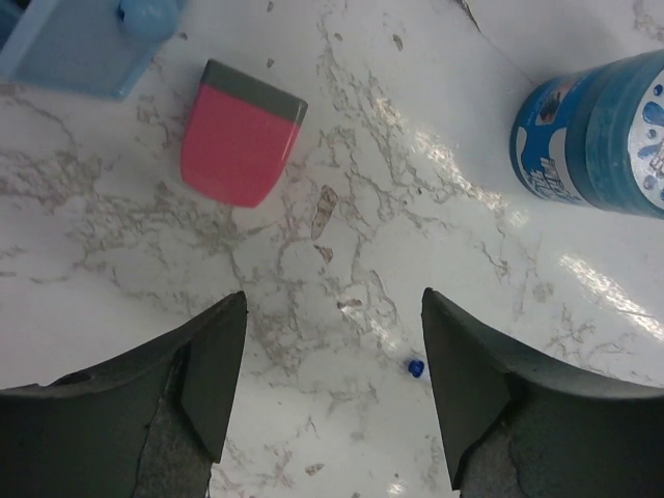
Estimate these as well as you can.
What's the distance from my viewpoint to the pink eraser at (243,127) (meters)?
0.164 m
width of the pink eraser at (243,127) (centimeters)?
4.1 cm
